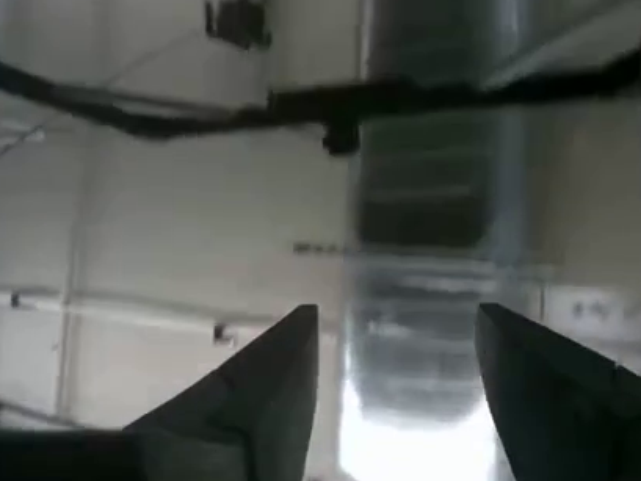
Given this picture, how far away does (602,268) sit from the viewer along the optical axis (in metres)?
0.554

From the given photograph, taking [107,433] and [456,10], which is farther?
[456,10]

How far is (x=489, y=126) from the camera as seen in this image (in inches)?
24.58

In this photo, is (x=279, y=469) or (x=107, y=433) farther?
(x=279, y=469)

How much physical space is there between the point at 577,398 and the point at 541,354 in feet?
0.037

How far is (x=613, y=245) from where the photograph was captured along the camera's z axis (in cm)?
55.1

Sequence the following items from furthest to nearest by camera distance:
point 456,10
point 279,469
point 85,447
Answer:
point 456,10, point 279,469, point 85,447

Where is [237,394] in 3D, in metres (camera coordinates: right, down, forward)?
(-0.011, 0.020, 0.068)

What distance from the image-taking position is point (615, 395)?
0.207 feet

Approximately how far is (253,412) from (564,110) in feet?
2.054

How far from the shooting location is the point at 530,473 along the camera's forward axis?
0.081 metres

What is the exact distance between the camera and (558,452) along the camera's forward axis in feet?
0.236

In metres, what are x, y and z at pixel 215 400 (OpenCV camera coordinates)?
(-0.013, 0.021, 0.067)

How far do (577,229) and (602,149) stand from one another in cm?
9.6

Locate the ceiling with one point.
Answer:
(270, 201)

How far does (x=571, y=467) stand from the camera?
0.069m

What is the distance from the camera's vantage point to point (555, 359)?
75 millimetres
